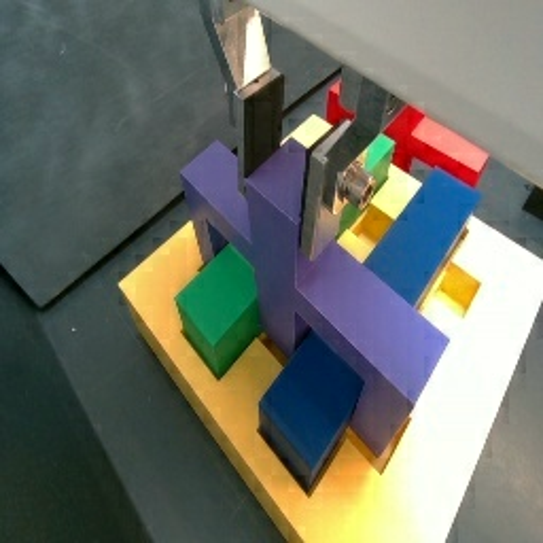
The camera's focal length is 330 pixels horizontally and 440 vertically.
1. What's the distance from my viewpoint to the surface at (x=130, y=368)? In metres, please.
Depth: 0.269 metres.
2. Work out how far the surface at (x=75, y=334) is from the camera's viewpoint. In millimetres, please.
It's roughly 286 millimetres from the lens.
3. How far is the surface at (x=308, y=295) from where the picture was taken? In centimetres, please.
Looks like 15.7 centimetres.
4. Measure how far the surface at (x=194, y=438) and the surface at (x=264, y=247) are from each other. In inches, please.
They're about 5.4 inches apart.
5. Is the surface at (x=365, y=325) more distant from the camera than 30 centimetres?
no
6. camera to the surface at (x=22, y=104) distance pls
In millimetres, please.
The surface at (x=22, y=104) sits about 284 millimetres away.
